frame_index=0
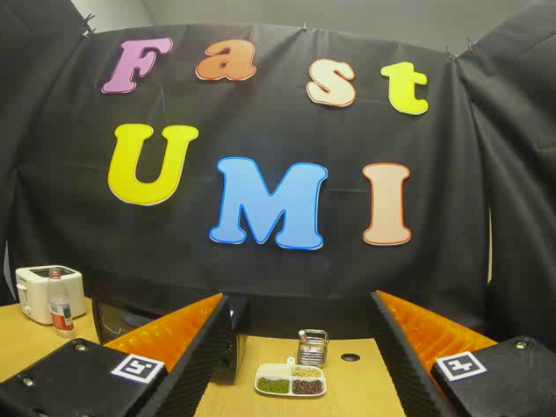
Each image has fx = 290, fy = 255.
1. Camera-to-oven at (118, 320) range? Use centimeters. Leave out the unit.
48.2
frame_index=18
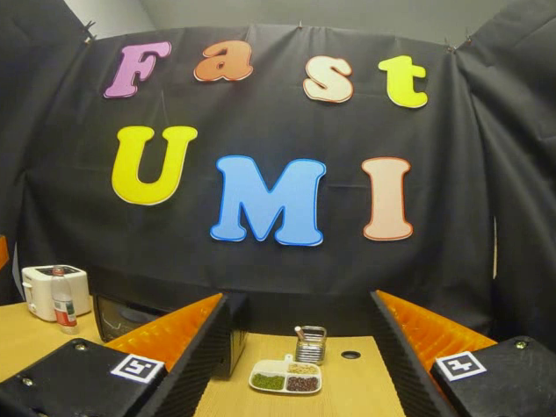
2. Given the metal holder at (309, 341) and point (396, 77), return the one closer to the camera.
metal holder at (309, 341)
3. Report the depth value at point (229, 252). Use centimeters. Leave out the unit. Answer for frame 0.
82.7
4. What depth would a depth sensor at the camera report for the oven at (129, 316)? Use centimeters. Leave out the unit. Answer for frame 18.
50.1
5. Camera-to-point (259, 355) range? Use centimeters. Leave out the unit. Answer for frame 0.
67.8
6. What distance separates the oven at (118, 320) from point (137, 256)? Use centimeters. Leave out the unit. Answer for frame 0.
35.9
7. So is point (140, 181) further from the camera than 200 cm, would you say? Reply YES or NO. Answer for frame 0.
NO
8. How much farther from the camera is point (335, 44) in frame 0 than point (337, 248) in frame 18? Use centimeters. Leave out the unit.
13.6
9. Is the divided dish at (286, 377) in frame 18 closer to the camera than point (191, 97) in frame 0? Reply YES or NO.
YES
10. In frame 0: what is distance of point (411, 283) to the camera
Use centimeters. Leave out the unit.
85.4
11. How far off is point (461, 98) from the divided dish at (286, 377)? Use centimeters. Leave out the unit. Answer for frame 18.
128.4
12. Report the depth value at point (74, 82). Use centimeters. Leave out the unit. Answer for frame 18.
92.4
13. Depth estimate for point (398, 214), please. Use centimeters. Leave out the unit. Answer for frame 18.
85.9
